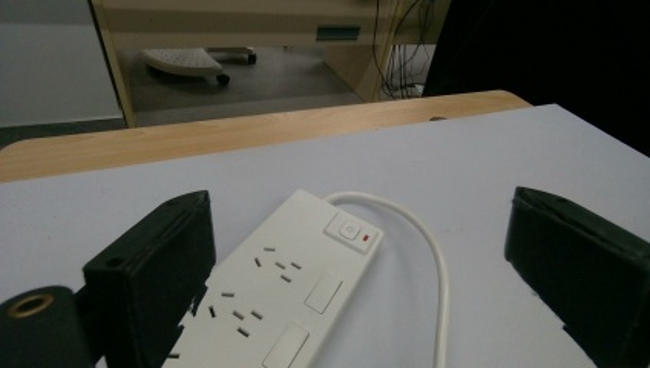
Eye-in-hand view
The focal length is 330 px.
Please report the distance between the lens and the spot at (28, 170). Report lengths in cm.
It's about 32.1 centimeters away.
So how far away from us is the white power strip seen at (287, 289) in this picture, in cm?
Depth: 22.1 centimeters.
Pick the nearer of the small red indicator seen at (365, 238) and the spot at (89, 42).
The small red indicator seen at (365, 238) is in front.
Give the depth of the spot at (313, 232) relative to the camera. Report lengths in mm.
It's 260 millimeters away.
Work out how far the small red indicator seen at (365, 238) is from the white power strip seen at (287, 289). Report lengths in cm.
My estimate is 7.5 centimeters.
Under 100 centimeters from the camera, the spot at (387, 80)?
no
